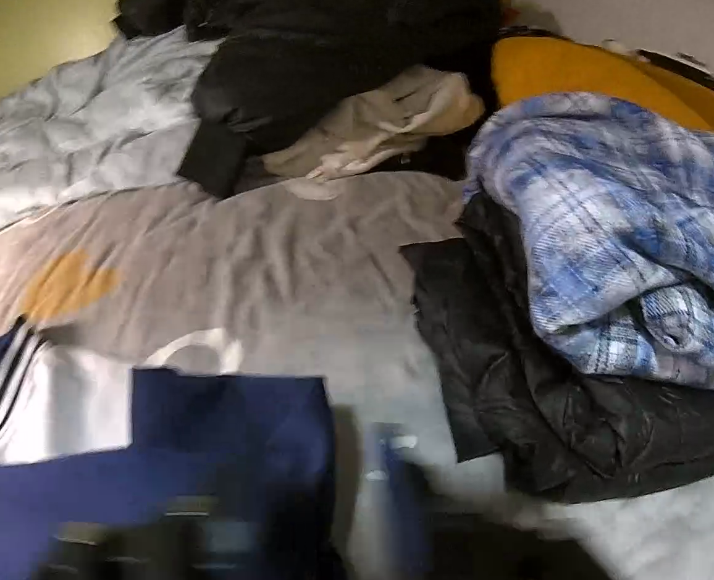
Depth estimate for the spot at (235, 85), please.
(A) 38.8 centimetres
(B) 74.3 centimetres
A
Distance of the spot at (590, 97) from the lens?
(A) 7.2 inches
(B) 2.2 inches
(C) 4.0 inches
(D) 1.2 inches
A
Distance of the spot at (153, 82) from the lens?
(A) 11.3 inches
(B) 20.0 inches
B
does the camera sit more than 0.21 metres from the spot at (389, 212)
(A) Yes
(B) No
A
